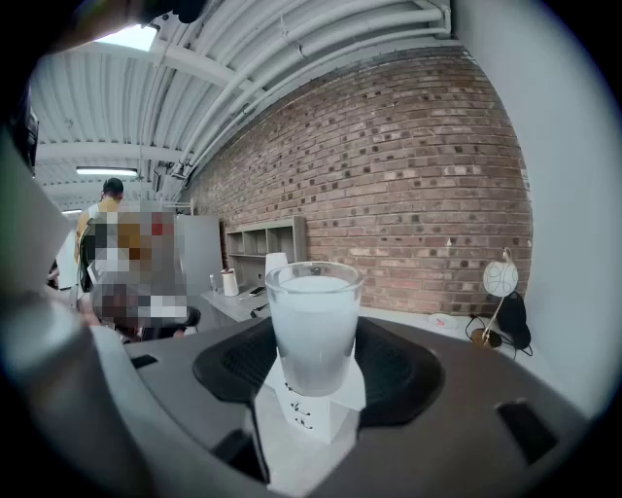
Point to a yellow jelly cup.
I don't see any yellow jelly cup in this image.
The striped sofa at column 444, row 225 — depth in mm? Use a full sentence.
The camera can't see the striped sofa from here.
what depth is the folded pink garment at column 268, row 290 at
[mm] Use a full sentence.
I don't see any folded pink garment in this image.
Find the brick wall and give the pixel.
column 409, row 175
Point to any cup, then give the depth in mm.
column 314, row 327, 64mm
